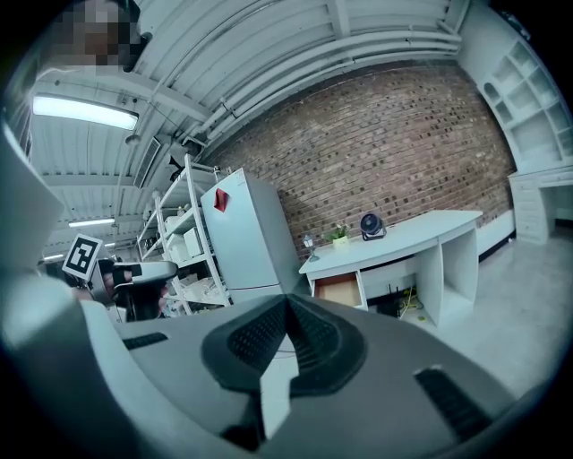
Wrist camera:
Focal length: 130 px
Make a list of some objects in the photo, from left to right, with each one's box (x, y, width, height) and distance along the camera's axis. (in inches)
- white metal shelf: [138, 155, 92, 160]; 49.6 in
- white storage box: [165, 216, 16, 18]; 50.9 in
- white storage box: [167, 234, 24, 30]; 49.4 in
- white storage box: [184, 228, 18, 29]; 45.1 in
- white storage box: [184, 277, 36, 27]; 45.9 in
- white refrigerator: [201, 169, 100, 135]; 34.7 in
- red paper: [214, 188, 14, 24]; 36.3 in
- green potted plant: [323, 224, 26, 24]; 40.1 in
- black desk fan: [360, 212, 27, 29]; 33.0 in

